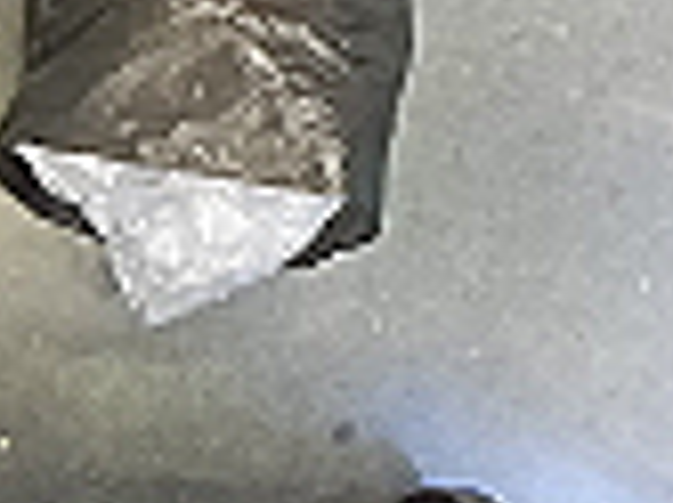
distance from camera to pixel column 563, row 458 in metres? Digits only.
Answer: 0.968
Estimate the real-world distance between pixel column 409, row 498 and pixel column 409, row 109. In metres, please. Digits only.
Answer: 0.402
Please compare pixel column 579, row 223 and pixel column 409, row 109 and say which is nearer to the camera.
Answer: pixel column 409, row 109
